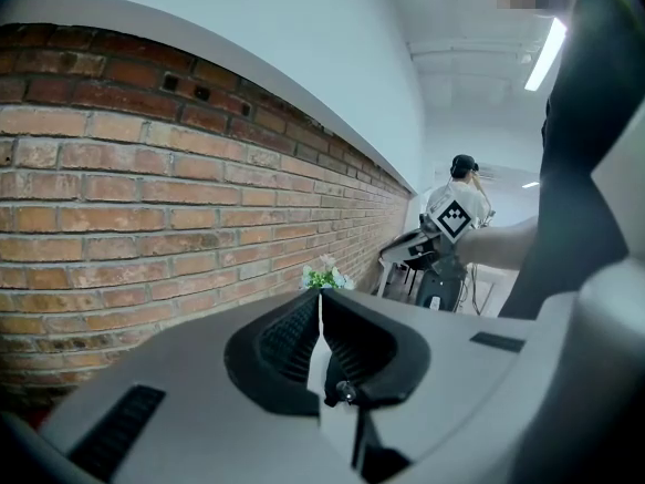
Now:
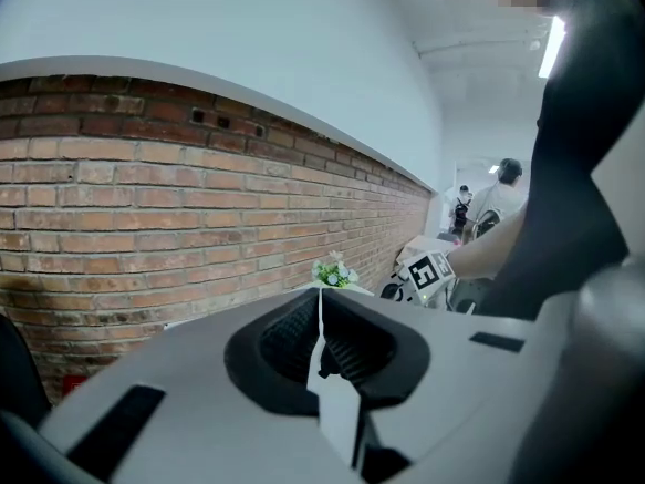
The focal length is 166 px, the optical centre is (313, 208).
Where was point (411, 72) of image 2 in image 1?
[403, 71]
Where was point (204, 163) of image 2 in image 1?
[172, 143]
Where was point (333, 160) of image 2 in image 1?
[326, 152]
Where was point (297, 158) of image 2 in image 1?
[287, 147]
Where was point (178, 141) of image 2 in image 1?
[141, 112]
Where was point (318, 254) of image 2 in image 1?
[306, 258]
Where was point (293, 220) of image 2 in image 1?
[281, 220]
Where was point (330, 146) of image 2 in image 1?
[323, 137]
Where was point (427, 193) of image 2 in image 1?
[407, 193]
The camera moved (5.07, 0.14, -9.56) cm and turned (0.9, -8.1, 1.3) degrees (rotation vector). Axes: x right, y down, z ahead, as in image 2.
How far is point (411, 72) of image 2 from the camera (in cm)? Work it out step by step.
In image 1: (403, 71)
Lens distortion: too large to triangulate
Estimated depth ~ 107.1 cm
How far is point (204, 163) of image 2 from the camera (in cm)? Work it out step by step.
In image 1: (172, 143)
Lens distortion: too large to triangulate
Estimated depth ~ 41.9 cm
